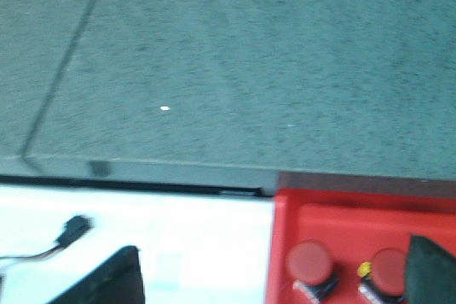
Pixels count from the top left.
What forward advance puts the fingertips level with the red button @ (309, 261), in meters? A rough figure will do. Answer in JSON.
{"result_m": 0.20}
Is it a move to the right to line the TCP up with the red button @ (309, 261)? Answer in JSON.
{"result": true}
